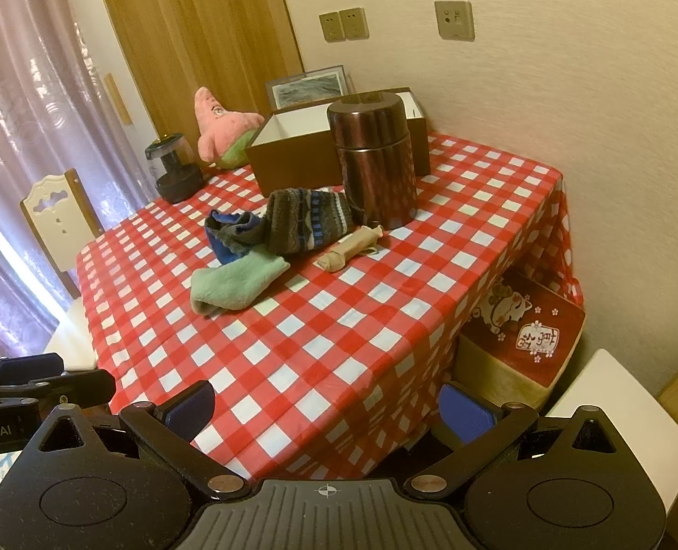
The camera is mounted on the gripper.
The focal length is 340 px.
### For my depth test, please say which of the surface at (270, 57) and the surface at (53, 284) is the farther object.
surface at (53, 284)

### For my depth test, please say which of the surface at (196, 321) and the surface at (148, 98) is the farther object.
surface at (148, 98)

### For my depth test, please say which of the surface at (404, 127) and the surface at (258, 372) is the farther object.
surface at (404, 127)

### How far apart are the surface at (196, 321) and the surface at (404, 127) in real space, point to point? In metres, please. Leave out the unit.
0.396

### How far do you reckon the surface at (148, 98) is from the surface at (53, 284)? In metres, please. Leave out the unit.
1.193

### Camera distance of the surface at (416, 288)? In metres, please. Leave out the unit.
0.422

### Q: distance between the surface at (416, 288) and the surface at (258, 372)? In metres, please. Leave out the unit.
0.216

